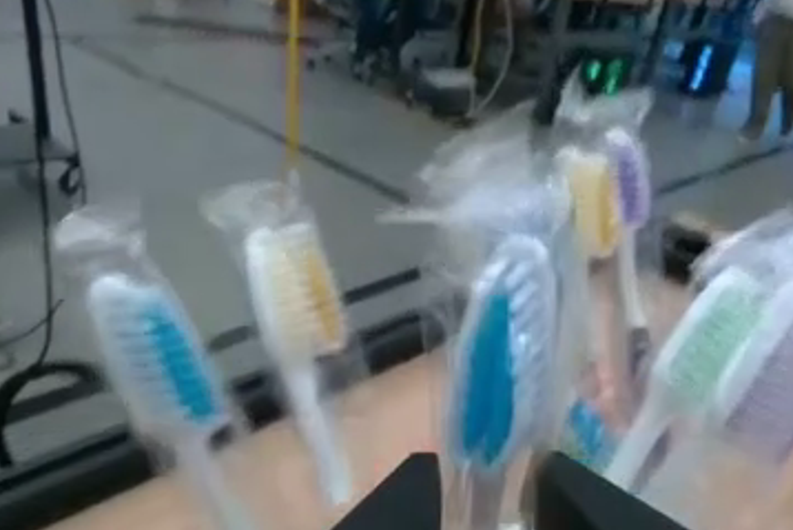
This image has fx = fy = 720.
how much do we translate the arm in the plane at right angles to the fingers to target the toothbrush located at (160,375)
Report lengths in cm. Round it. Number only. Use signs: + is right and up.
-5, 1
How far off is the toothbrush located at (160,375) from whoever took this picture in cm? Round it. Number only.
12
